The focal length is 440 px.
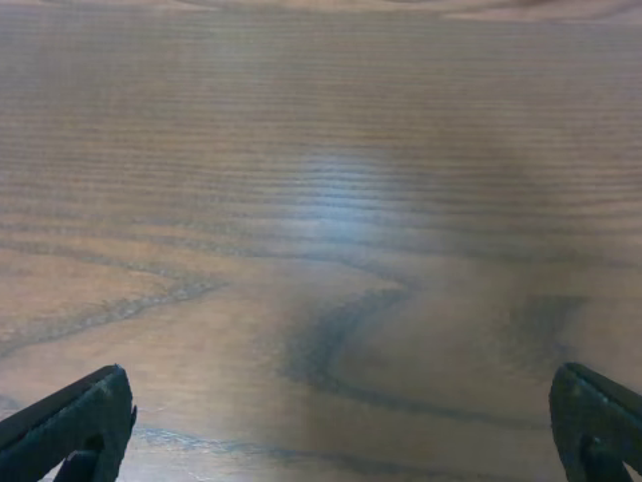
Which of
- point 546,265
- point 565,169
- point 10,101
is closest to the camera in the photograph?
point 546,265

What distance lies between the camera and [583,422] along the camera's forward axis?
0.080 metres

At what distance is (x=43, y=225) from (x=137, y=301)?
62mm

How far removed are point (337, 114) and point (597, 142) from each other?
5.41 inches

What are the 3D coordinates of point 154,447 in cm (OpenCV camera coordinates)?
(-6.2, 7.7, 16.3)

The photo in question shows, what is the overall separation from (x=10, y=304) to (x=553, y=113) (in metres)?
0.280

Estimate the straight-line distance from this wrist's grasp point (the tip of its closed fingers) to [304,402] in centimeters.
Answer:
8.0

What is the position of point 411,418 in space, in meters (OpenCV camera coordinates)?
(0.035, 0.068, 0.166)

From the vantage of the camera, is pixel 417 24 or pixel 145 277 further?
pixel 417 24

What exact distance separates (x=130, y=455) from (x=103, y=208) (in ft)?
0.362

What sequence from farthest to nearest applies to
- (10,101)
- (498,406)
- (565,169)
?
(10,101) > (565,169) > (498,406)

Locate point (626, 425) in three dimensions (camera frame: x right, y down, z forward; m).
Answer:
(0.050, 0.030, 0.069)

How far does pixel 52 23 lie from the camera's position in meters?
0.265

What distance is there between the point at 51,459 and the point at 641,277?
0.222 m

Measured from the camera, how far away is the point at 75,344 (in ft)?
0.591

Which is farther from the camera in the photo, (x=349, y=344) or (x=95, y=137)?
(x=95, y=137)

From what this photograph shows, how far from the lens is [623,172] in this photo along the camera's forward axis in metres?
0.213

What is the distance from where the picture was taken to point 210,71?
0.809 feet

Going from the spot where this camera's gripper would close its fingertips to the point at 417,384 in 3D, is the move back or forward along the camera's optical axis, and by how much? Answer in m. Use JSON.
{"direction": "forward", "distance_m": 0.076}

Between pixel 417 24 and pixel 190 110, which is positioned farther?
pixel 417 24

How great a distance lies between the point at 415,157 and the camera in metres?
0.219

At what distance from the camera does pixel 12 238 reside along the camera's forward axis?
0.662 feet

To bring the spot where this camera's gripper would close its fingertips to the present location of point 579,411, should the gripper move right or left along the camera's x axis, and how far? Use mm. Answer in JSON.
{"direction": "right", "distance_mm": 47}

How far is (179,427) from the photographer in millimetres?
166

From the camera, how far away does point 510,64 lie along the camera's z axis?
24.6 cm

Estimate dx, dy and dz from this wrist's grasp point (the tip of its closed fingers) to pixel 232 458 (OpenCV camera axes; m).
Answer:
(-0.035, 0.046, 0.066)
